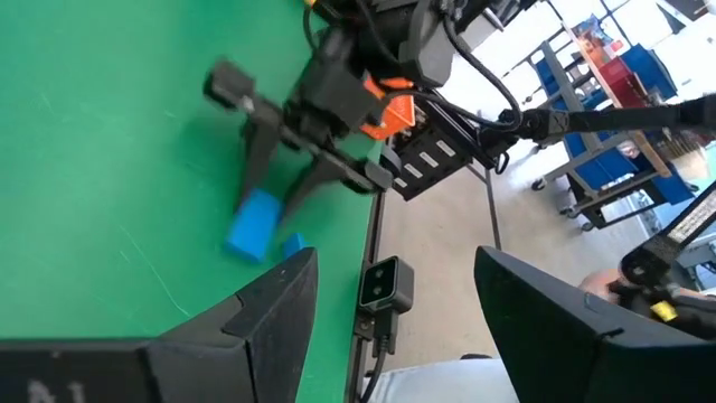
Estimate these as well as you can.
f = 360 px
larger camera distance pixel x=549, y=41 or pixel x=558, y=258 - Pixel x=549, y=41
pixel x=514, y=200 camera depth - 307 cm
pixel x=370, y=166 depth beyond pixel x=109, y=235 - 10 cm
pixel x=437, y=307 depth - 175 cm
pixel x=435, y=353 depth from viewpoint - 158 cm
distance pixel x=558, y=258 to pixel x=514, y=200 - 64 cm
